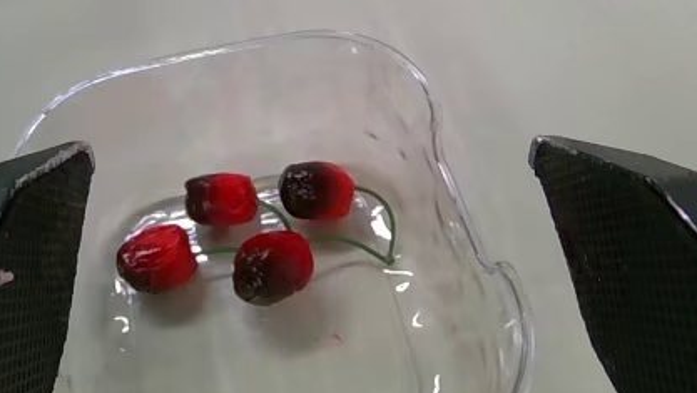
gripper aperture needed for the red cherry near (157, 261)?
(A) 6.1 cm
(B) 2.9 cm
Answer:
(B)
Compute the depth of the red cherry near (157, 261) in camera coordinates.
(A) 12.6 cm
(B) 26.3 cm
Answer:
(B)
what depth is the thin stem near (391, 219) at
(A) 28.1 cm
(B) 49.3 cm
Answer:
(A)
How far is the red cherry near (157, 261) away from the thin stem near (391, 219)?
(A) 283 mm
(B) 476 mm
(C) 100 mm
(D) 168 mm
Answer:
(C)
